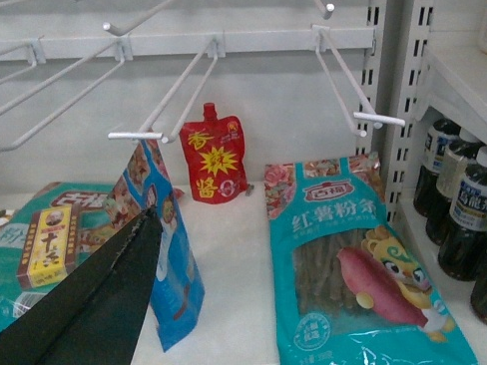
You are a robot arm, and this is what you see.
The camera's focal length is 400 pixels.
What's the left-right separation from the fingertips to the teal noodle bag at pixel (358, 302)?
Right: 0.075 meters.

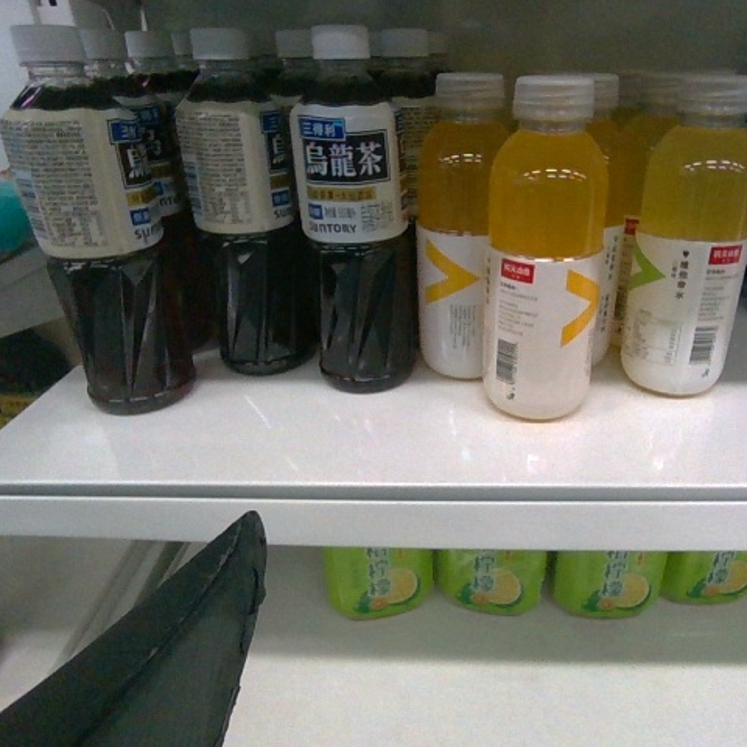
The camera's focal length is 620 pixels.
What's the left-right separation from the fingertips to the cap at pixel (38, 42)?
Left: 0.222 meters.

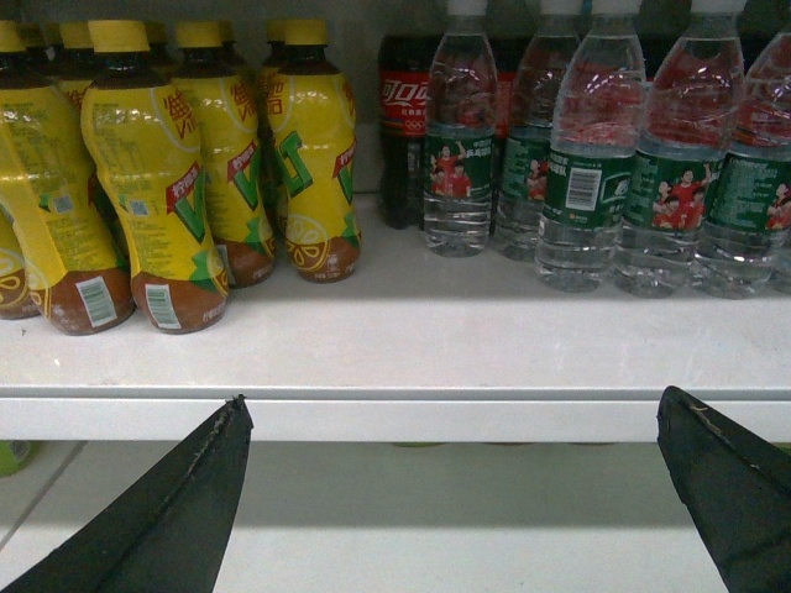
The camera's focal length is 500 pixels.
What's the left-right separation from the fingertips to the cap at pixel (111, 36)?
Left: 0.172 meters.

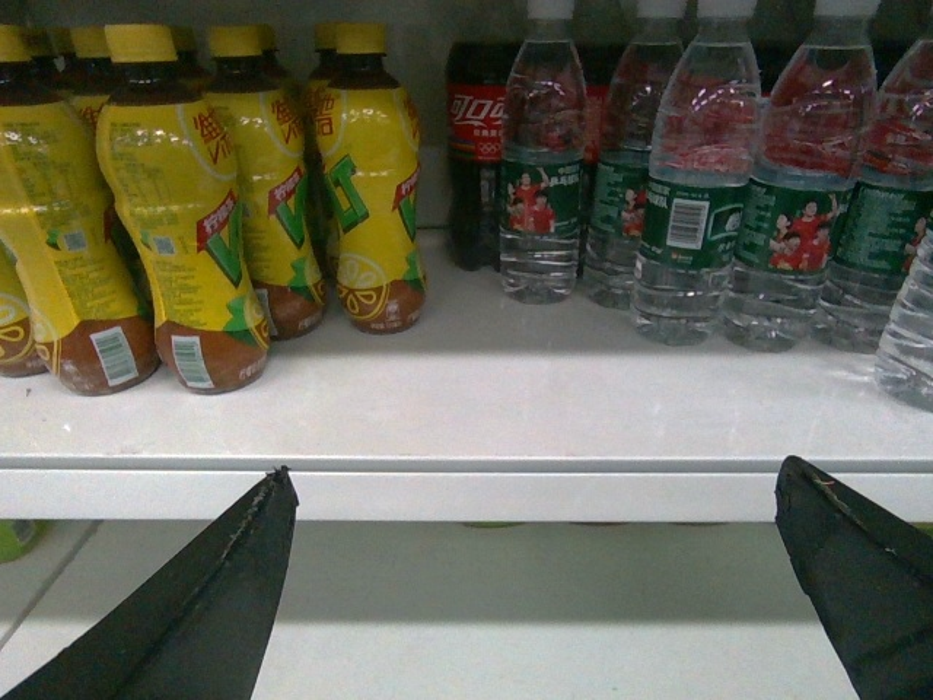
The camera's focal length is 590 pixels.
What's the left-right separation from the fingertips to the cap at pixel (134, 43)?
Left: 0.172 meters.

